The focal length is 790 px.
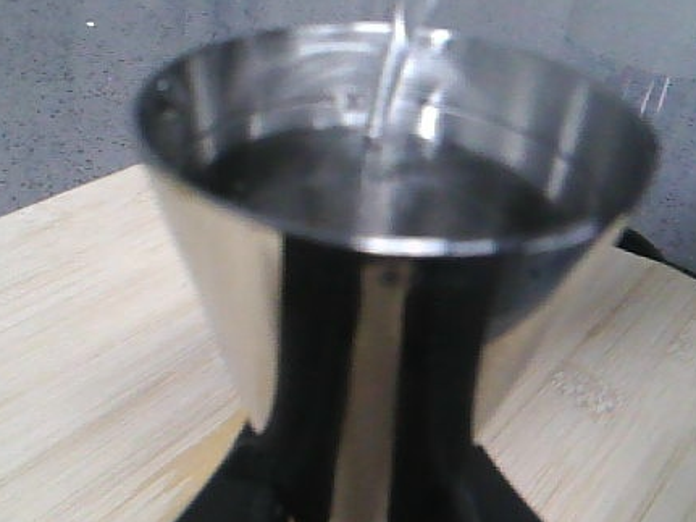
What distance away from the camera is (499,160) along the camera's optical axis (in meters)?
0.096

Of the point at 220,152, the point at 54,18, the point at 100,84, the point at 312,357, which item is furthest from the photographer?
the point at 54,18

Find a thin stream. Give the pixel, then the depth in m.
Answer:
(398, 50), 0.089 m

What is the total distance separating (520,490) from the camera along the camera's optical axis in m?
0.210

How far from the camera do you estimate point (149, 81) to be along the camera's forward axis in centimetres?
8.8

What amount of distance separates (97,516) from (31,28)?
13.60 inches

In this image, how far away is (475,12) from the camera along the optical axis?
562 mm

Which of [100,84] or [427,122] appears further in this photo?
[100,84]

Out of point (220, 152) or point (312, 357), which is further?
point (220, 152)

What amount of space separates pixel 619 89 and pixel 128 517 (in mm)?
394

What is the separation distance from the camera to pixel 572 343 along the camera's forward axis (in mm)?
260

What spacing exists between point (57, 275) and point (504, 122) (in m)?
0.200

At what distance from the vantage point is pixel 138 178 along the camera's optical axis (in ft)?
1.011

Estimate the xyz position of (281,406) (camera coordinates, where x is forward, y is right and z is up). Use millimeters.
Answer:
(76, -6, -14)

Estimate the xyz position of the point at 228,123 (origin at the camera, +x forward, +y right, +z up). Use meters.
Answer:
(0.091, -0.014, 0.016)

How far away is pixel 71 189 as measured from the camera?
0.298m

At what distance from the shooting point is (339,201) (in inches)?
3.57
